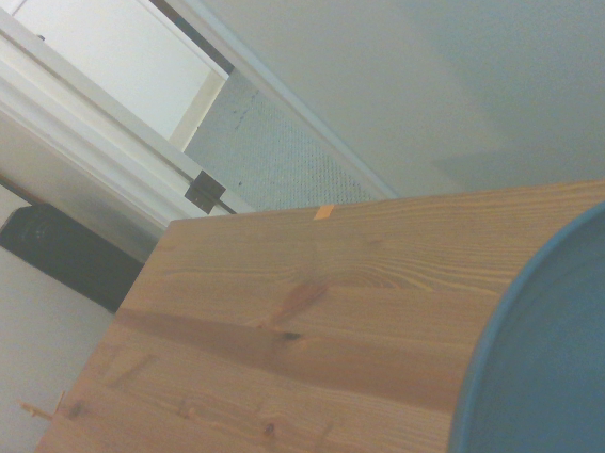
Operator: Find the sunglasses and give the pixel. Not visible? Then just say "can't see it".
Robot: can't see it
